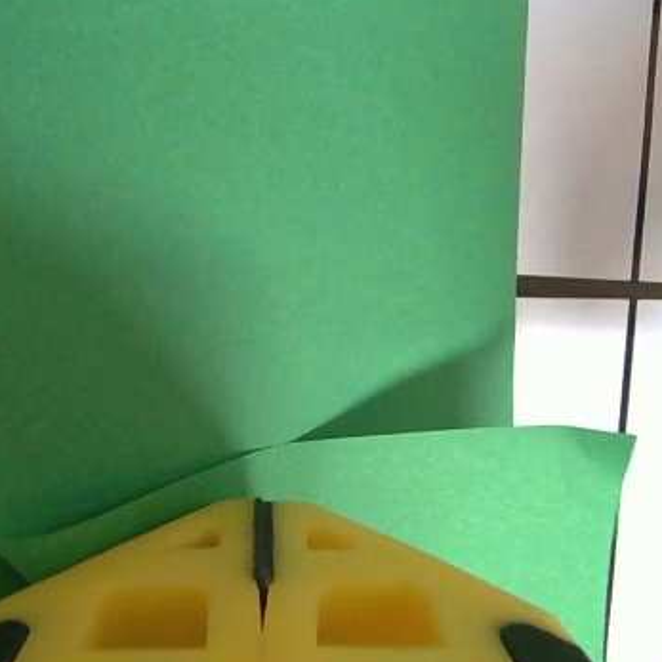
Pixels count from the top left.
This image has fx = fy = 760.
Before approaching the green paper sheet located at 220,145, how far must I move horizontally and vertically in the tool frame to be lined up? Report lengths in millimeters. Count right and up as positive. (-5, 45)
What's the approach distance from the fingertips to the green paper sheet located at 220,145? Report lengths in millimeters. 18
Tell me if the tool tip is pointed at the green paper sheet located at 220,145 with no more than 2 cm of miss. no
